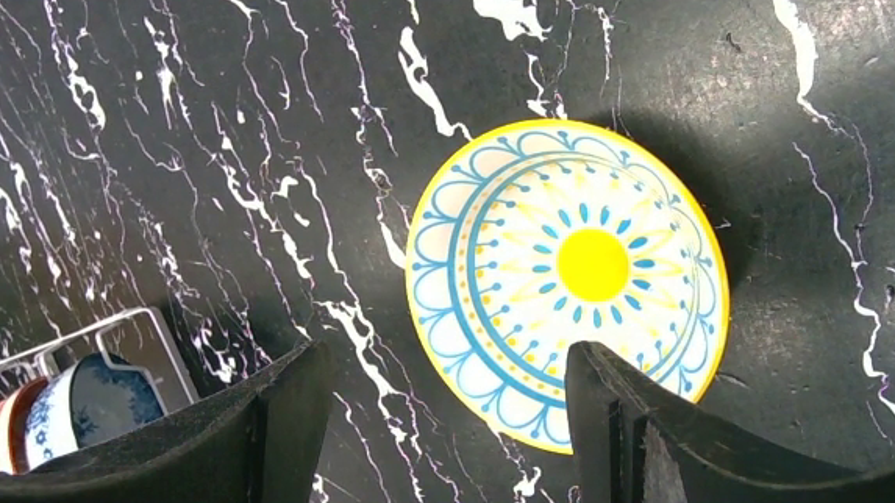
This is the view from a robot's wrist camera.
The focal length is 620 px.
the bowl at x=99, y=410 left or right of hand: left
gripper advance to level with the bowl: 11.7 cm
